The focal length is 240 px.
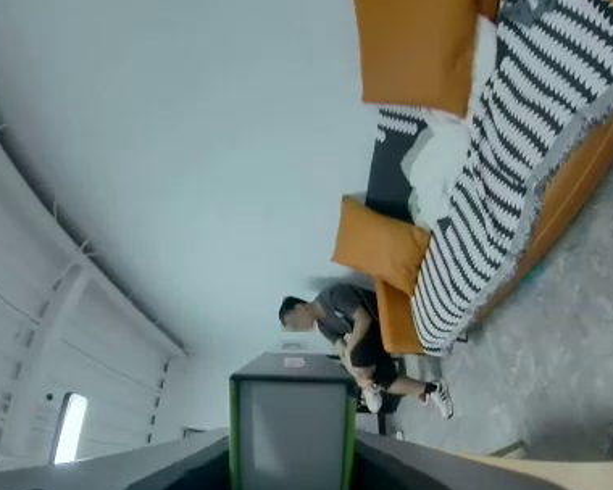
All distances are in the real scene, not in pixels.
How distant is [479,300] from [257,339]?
2.439 m

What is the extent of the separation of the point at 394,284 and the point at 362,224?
37.4cm

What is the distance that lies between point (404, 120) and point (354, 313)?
1103mm

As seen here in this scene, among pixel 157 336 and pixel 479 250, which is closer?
pixel 479 250

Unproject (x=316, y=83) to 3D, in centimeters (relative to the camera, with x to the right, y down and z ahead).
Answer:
(4.9, -69.7, 101.2)

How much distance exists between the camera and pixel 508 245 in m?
0.644

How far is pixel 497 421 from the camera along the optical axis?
836mm

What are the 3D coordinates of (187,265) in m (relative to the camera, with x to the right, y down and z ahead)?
(-0.949, 0.132, 1.849)

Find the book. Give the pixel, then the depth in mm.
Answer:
(291, 442), 58 mm

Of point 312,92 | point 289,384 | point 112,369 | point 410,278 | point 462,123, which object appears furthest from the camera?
point 112,369

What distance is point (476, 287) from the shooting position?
2.608 ft

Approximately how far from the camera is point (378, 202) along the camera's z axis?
1.336 meters

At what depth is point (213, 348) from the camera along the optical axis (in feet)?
9.814

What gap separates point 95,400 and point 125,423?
565 millimetres

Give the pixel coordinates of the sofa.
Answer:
(531, 103)

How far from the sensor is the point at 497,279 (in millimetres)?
720

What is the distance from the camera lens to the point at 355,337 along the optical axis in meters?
1.416

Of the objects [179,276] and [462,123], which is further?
[179,276]

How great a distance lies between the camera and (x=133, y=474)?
3.8 cm
